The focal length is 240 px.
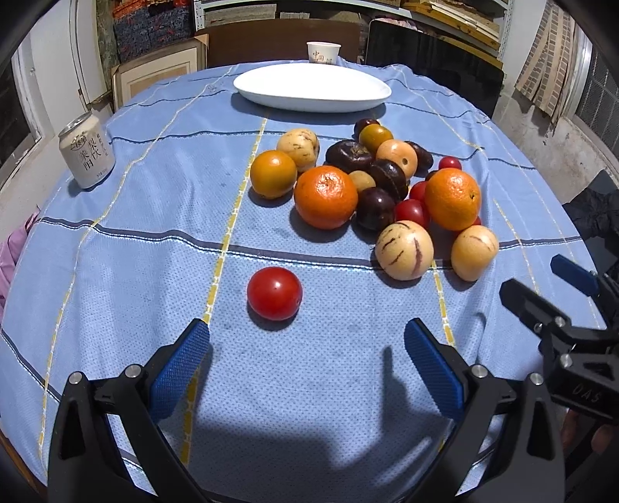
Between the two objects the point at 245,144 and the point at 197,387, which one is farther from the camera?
the point at 245,144

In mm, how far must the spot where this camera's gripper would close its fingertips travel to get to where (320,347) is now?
21

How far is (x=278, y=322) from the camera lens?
13.8cm

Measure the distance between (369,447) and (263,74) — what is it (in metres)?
0.531

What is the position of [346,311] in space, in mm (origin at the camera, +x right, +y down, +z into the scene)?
(25, 35, 143)

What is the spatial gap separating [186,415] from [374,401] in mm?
108

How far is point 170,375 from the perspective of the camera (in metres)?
0.069

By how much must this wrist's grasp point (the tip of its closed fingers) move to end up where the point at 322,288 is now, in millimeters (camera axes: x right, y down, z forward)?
(11, -13, 21)

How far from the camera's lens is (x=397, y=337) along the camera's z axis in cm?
13.4

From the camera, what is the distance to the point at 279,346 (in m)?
0.130

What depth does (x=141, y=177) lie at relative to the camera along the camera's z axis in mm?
208

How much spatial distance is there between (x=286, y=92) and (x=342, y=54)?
1071 millimetres

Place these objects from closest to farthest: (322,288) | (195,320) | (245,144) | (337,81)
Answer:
(195,320)
(322,288)
(245,144)
(337,81)

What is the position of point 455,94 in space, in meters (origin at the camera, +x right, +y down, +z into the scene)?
(0.419, -0.450, 0.453)

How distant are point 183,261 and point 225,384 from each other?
0.091m

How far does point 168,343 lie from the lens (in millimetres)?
122

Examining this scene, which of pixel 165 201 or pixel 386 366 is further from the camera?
pixel 165 201

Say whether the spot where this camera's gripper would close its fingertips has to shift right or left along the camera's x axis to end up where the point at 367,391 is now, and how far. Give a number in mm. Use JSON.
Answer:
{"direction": "right", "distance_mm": 35}

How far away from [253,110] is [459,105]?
1.581ft

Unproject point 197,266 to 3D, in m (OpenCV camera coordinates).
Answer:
(-0.076, 0.008, 0.155)

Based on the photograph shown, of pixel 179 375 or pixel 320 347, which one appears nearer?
pixel 179 375

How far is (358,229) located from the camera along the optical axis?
0.595 feet

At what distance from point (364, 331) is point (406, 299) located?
3.8cm

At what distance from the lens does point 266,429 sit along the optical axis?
4.01 inches

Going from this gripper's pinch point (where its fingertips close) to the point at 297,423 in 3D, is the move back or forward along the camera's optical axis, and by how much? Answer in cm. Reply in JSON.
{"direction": "back", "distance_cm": 2.6}

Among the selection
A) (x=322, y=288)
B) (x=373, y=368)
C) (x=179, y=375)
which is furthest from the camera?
(x=322, y=288)

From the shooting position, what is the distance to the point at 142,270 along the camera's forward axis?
15.1 cm
